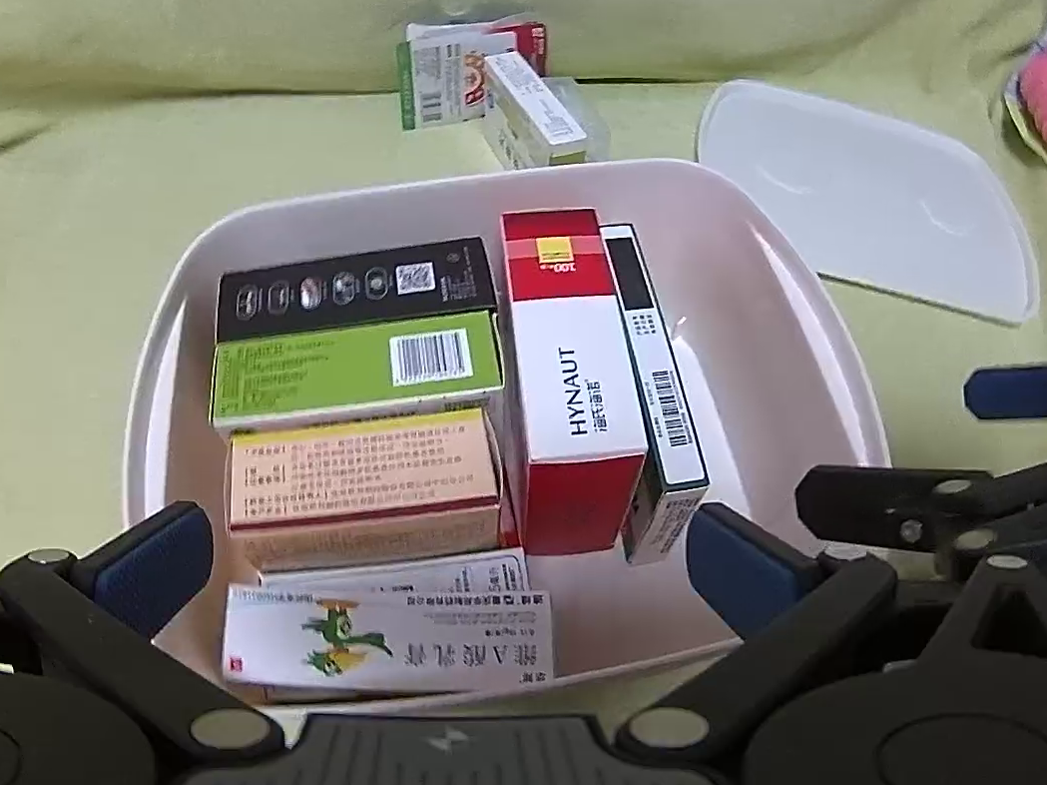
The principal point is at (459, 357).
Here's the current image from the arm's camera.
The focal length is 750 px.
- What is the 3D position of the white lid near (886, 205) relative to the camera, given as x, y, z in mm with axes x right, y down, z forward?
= 331, -101, 498
